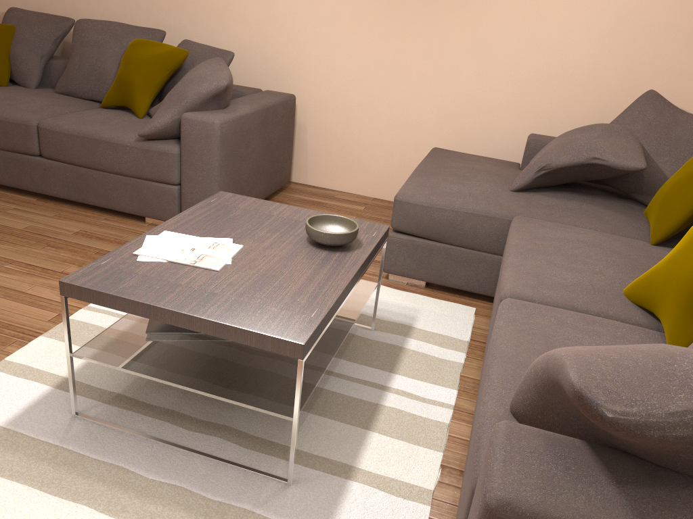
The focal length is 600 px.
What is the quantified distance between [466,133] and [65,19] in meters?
3.27

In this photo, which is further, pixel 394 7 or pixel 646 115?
pixel 394 7

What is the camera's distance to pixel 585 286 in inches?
92.1

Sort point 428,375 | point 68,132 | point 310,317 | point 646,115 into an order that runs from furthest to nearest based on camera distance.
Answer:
1. point 68,132
2. point 646,115
3. point 428,375
4. point 310,317

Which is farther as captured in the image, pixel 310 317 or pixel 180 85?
pixel 180 85

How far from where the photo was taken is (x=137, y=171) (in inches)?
147

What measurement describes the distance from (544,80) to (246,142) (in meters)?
2.12

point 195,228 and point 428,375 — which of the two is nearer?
point 195,228

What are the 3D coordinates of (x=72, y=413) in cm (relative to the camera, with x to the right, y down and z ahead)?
(-99, 56, 218)

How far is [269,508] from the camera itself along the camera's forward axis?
189 centimetres

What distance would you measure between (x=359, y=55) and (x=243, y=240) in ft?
8.56

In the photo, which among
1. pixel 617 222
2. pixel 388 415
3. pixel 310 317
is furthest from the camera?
pixel 617 222

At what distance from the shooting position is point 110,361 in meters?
2.06

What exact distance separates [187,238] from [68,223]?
1809 millimetres

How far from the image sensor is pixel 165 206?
3775 millimetres

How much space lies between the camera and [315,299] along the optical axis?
2.02 m

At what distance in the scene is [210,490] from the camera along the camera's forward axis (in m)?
1.94

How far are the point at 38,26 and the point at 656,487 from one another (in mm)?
5207

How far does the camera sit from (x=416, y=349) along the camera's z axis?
2840 mm

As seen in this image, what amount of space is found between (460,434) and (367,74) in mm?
3063

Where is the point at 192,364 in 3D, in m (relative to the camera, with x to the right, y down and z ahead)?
(-0.54, 0.37, 2.10)

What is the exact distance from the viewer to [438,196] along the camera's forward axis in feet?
10.8

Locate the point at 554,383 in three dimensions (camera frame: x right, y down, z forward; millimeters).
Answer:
(418, 250, 1206)
